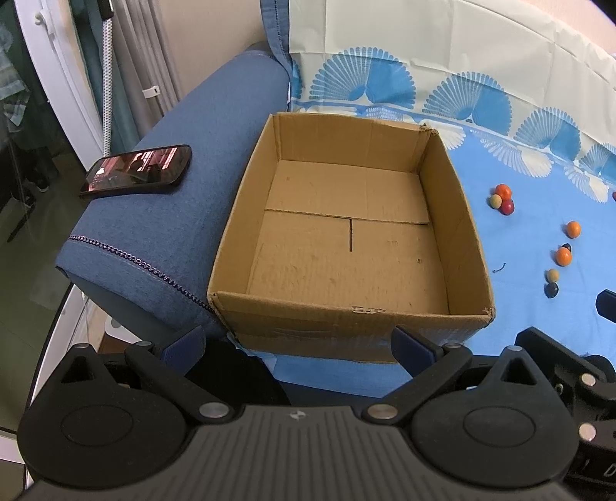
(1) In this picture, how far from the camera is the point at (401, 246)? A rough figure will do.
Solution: 0.40m.
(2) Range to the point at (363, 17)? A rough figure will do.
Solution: 0.48m.
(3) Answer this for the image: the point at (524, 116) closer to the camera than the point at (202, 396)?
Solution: No.
